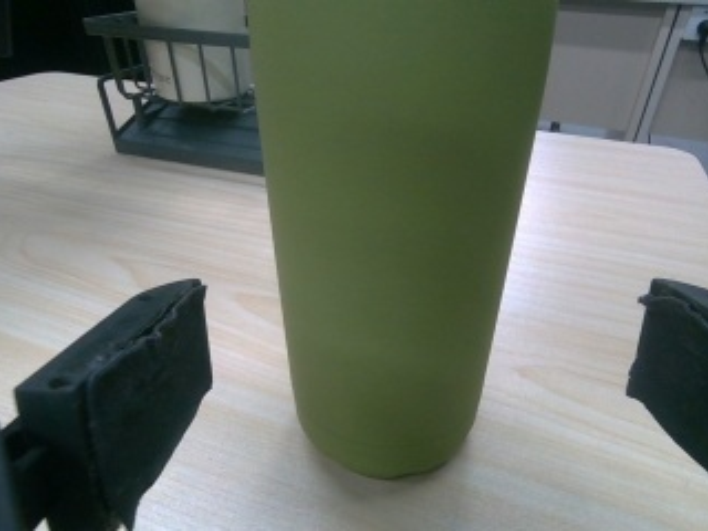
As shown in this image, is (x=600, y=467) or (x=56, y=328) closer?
(x=600, y=467)

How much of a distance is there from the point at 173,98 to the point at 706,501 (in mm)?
409

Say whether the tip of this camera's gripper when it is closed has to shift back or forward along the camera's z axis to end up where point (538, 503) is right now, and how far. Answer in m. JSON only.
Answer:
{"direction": "forward", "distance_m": 0.048}

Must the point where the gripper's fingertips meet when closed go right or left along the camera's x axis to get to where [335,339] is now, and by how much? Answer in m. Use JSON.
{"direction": "left", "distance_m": 0.019}

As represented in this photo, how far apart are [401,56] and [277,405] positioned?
0.149 metres

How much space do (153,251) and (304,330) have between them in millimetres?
187

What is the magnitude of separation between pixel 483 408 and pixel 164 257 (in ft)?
0.649

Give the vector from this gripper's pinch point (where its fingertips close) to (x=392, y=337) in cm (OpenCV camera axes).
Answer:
(-0.4, 1.3, 1.6)

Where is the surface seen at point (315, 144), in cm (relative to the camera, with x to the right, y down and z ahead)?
(-0.8, -2.6, 10.4)

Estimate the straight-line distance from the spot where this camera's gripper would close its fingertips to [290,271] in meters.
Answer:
0.037

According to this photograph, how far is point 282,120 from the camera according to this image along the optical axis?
10.7cm

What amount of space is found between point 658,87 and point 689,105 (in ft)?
0.341

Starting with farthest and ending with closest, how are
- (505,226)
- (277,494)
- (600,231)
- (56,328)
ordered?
1. (600,231)
2. (56,328)
3. (277,494)
4. (505,226)

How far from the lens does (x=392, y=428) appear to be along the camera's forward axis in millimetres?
149

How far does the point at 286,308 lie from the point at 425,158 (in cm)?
6.7

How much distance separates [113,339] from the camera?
0.071 metres

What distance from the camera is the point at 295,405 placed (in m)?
0.181

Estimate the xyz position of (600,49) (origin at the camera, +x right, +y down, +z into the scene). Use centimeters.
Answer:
(71.6, -62.7, 135.6)

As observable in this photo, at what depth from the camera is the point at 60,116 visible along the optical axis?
0.514 m

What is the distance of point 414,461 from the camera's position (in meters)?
0.161

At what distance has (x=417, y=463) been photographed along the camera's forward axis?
0.531ft

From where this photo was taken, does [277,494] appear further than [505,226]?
Yes

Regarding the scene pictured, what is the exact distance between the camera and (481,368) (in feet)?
0.503

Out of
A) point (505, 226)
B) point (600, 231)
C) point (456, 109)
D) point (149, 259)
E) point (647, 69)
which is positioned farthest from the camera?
point (647, 69)

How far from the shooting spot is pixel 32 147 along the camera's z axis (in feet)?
1.432

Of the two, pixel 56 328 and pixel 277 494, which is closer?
pixel 277 494

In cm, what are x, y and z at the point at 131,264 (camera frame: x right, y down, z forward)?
(-12.7, -0.1, 28.1)
